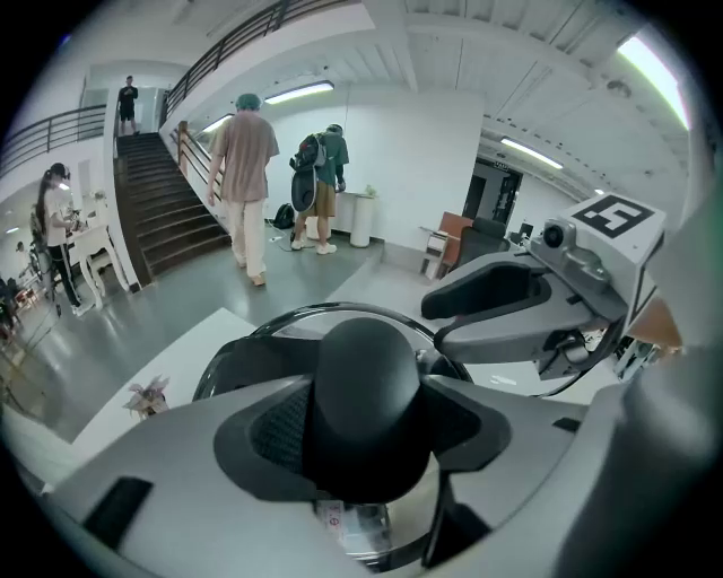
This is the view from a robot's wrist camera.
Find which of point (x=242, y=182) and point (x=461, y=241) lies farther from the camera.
Point (x=461, y=241).

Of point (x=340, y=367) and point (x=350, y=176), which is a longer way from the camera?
Point (x=350, y=176).

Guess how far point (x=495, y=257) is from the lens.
128 mm.

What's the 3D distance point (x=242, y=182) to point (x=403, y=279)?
2112 mm.

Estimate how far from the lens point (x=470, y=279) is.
124 mm.

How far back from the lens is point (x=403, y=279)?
2326 mm.

